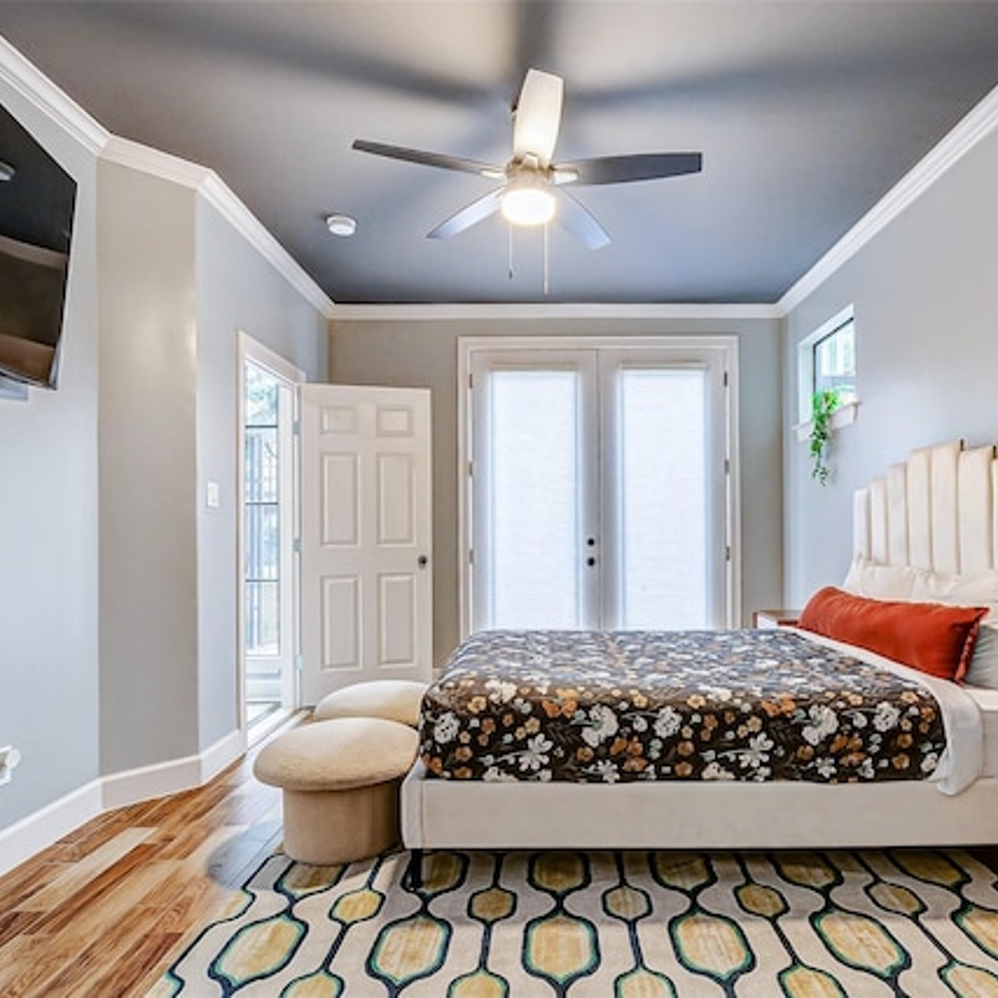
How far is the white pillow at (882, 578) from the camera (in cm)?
301.0
